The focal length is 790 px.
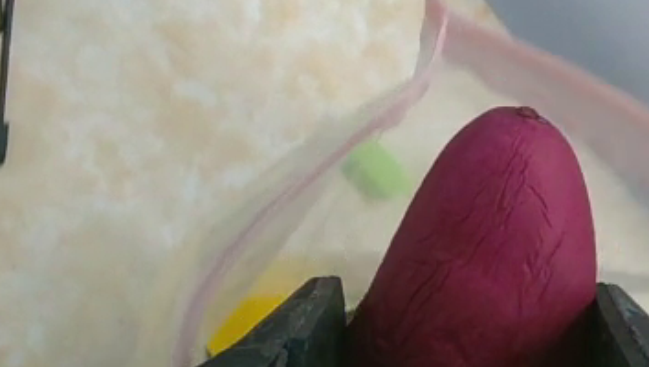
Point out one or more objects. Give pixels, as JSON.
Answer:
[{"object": "zipper", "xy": [626, 129]}]

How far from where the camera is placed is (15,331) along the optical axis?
15.31 inches

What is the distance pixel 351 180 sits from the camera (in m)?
0.52

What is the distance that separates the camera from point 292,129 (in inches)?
20.31

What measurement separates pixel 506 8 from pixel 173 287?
0.45m

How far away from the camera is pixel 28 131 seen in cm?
43.4

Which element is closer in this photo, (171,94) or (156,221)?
(156,221)

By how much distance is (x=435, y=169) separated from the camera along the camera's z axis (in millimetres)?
133

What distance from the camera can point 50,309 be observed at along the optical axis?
400mm

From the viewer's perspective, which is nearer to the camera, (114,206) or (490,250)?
(490,250)

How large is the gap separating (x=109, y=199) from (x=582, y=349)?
347mm

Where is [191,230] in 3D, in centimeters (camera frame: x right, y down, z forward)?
(-7.0, 2.6, 45.3)

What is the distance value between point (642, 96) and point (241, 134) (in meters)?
0.39

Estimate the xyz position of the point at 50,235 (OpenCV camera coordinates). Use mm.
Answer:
(-132, 26, 416)

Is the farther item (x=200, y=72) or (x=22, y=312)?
(x=200, y=72)

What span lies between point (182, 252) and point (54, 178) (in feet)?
0.24

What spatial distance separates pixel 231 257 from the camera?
0.46 meters

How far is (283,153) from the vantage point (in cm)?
50.6
